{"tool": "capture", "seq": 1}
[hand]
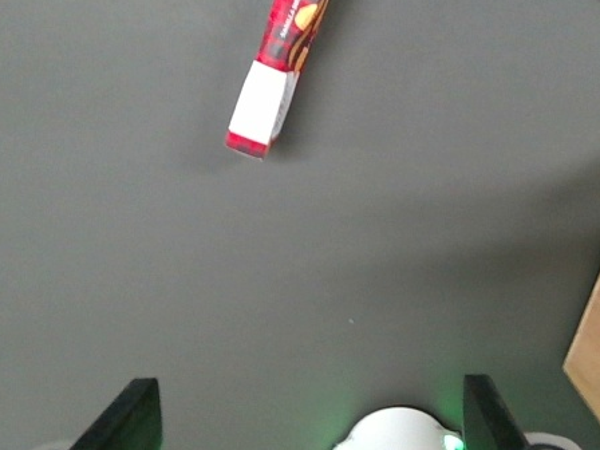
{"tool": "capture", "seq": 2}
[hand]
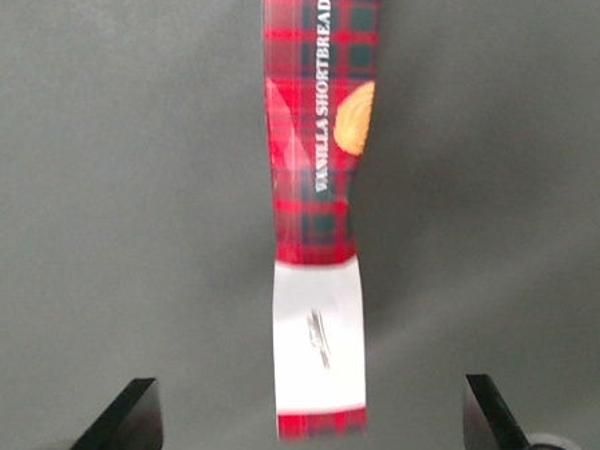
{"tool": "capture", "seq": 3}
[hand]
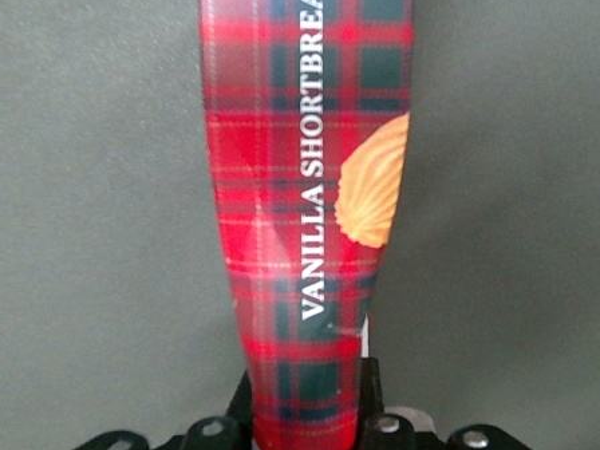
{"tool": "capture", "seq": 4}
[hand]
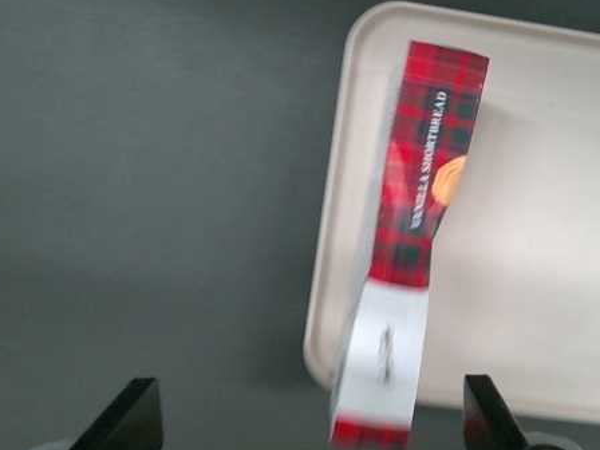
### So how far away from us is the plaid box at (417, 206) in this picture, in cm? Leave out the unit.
25.2

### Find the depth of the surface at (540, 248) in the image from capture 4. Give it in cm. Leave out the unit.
36.1

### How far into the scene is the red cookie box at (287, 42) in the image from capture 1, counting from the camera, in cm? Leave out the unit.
49.3

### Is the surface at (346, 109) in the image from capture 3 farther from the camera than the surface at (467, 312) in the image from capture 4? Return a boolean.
False

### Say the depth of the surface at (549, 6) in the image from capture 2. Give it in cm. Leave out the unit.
27.0

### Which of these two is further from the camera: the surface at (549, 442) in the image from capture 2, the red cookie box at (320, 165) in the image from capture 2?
surface at (549, 442) in the image from capture 2

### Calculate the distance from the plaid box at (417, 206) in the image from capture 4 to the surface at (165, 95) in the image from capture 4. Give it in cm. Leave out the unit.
19.9

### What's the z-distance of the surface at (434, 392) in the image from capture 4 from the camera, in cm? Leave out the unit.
37.4

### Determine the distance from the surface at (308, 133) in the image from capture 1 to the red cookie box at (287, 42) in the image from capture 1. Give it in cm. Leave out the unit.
13.9

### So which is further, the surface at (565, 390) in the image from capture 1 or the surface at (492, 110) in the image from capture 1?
surface at (565, 390) in the image from capture 1

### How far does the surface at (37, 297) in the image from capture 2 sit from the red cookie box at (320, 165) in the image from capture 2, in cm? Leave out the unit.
20.7

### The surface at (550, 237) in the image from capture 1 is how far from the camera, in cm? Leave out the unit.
63.1

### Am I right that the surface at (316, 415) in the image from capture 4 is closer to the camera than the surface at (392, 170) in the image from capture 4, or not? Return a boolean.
False

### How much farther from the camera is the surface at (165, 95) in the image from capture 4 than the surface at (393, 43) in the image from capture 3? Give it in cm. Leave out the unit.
26.1

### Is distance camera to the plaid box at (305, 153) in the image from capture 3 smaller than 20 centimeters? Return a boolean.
True

